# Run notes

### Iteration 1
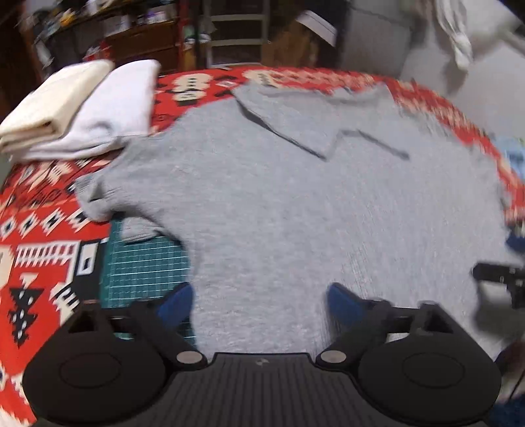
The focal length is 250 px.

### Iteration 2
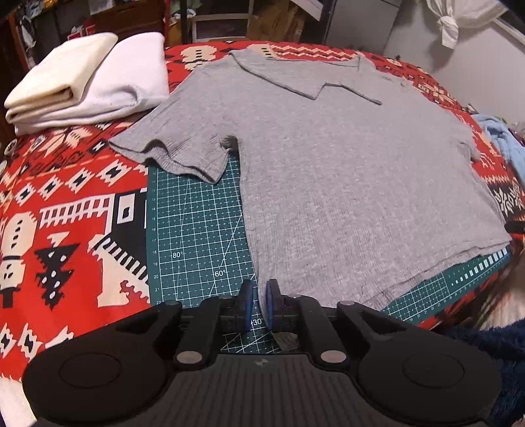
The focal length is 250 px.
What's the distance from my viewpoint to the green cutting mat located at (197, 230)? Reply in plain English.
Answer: Roughly 19.4 cm from the viewpoint.
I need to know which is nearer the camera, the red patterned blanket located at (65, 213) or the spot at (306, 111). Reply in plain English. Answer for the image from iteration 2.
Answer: The red patterned blanket located at (65, 213) is closer to the camera.
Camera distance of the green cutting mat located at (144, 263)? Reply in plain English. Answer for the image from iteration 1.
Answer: I'd say 17.5 cm.
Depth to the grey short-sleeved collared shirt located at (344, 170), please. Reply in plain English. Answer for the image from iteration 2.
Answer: I'd estimate 24.0 cm.
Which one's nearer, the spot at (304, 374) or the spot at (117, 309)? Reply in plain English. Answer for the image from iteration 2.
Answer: Going with the spot at (304, 374).
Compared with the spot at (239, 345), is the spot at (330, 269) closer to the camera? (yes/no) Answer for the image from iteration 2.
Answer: No
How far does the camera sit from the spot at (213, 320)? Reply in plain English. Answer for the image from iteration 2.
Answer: Looks like 8.5 cm.
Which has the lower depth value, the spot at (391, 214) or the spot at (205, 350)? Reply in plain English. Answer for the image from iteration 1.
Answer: Looks like the spot at (205, 350).
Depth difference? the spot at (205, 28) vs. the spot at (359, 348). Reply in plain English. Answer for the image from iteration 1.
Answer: 117.6 cm.
